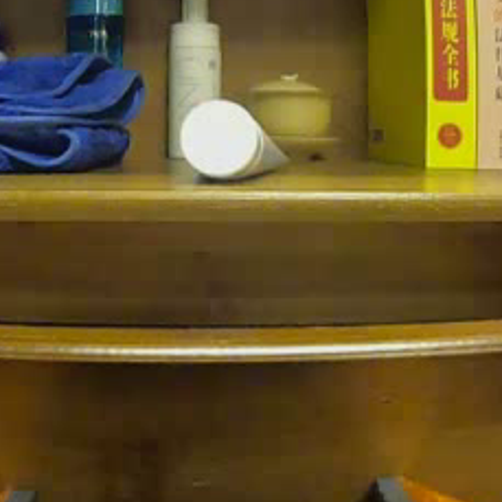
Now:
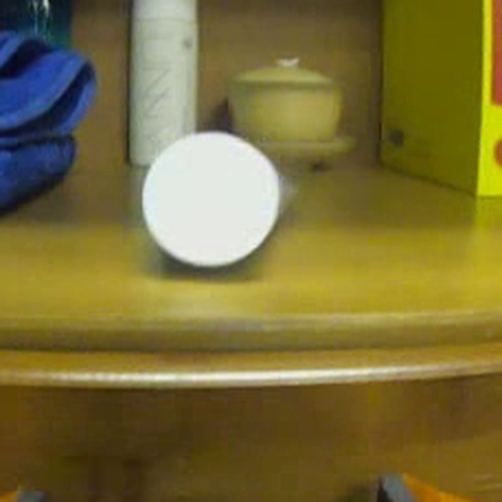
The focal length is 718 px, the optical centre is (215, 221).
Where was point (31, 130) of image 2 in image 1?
[104, 117]
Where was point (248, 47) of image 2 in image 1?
[260, 66]
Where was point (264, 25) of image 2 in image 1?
[272, 49]
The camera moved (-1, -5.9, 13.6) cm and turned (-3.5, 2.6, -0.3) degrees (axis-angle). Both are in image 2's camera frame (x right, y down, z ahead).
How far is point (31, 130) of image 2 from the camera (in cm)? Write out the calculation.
Same point in image 1: (104, 117)
Lens distortion: too large to triangulate
Depth by eye ~ 31.3 cm
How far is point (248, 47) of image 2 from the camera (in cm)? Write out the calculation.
Same point in image 1: (260, 66)
Lens distortion: too large to triangulate
Depth by eye ~ 50.8 cm
